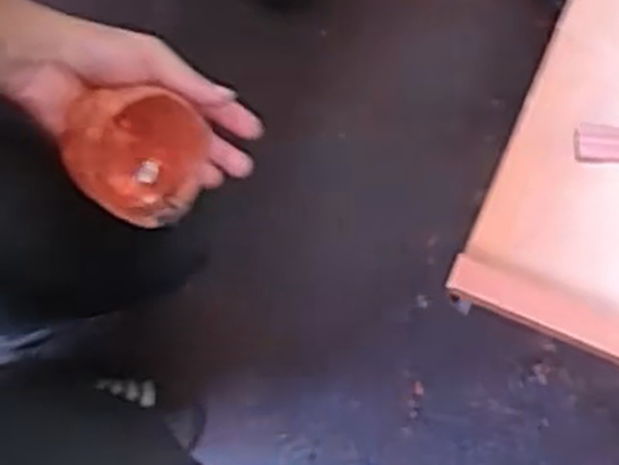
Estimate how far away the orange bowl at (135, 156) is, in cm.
63.7
